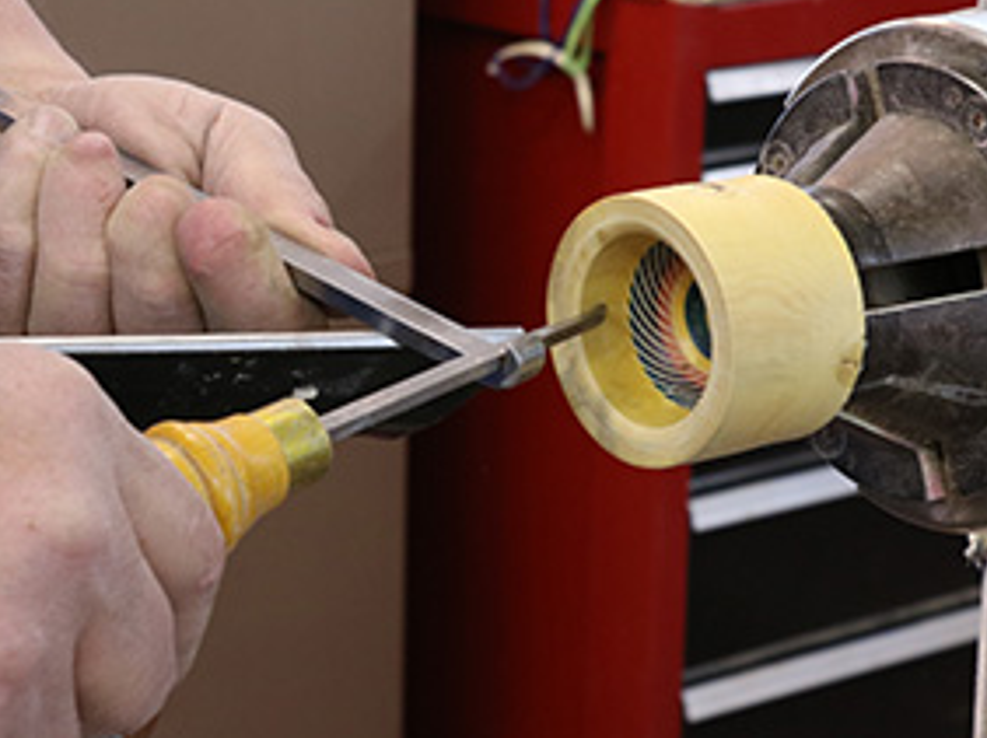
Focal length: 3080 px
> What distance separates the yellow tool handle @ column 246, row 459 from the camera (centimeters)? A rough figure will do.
104 centimeters
